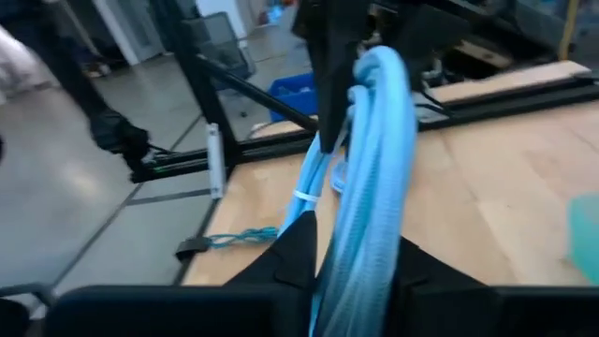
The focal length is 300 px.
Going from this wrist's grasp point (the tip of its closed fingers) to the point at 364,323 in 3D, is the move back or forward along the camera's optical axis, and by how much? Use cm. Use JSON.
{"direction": "back", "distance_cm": 4.0}

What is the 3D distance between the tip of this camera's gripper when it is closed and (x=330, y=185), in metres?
0.42

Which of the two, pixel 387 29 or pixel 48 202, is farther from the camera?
pixel 48 202

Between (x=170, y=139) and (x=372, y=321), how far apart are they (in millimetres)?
3421

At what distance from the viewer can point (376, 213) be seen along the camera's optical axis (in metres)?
0.07

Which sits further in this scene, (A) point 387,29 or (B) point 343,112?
(A) point 387,29

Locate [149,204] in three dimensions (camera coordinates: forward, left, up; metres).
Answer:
(2.331, 1.174, -0.267)

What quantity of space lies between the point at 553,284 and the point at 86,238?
2.62 meters

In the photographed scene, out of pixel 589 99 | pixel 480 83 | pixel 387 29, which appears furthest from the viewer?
pixel 480 83

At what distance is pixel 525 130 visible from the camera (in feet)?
1.68

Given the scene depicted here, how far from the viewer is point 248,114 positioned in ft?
10.80

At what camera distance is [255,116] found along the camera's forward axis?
3.19 m

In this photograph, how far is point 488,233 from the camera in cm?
37.0

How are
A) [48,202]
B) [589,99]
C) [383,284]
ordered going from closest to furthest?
1. [383,284]
2. [589,99]
3. [48,202]

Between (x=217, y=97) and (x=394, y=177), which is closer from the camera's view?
(x=394, y=177)

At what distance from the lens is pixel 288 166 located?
24.61 inches

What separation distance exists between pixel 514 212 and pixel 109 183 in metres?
3.22

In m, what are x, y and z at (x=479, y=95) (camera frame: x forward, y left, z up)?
(0.607, -0.363, 0.150)

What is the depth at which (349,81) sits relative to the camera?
0.485ft

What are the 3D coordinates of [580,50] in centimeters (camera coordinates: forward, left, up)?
(228.5, -214.0, 91.7)

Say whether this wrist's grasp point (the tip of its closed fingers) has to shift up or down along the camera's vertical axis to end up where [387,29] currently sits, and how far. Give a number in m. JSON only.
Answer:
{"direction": "up", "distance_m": 0.099}

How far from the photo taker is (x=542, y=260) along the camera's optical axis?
12.79 inches

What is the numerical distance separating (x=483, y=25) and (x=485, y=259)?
0.28 m

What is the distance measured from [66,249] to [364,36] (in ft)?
8.79

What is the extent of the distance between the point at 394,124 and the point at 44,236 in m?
3.11

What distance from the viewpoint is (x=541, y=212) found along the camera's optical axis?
1.229 ft

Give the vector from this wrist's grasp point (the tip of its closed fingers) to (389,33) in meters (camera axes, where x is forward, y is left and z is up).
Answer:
(0.060, -0.040, 0.096)
